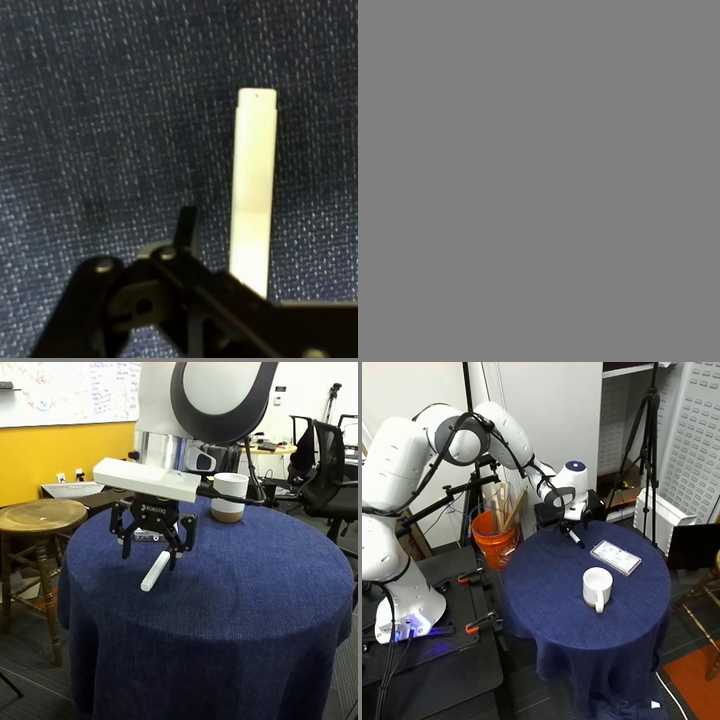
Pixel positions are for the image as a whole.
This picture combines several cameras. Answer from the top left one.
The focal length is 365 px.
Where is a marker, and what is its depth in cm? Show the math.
Position in the image: (253, 189)
Endpoints: (232, 191), (272, 193)
Size in pixels = √((272 − 232)² + (193 − 191)²) = 40 px
Physical size ≈ 1.7 cm
Distance = focal length × physical size / size in pixels = 365 × 1.7 / 40 = 15.5 cm
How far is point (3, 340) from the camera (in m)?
0.17
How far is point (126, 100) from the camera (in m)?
0.15
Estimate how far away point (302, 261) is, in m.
0.17
